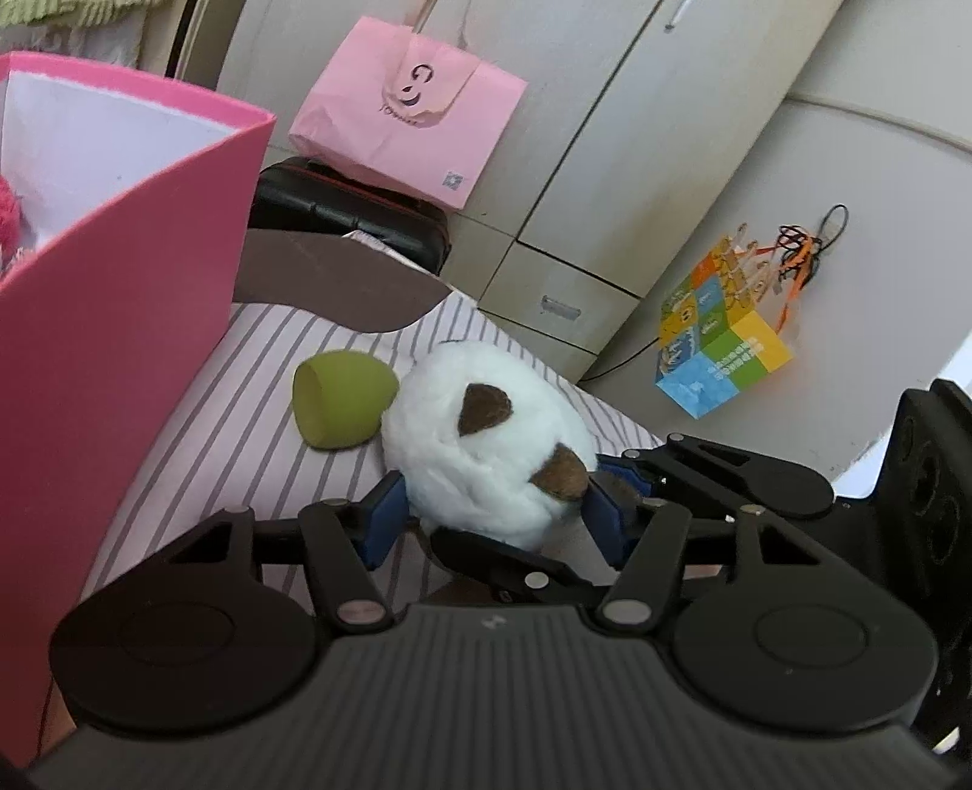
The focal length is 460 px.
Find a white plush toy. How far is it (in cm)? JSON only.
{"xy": [486, 444], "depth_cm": 14.1}
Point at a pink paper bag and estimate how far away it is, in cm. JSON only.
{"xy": [414, 110], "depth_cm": 61.9}
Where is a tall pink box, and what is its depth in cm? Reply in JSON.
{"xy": [122, 304], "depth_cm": 8.7}
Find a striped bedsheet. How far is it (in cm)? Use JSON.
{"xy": [201, 438], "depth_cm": 15.4}
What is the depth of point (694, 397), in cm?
64.9
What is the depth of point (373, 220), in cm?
66.0
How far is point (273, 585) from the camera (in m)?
0.126
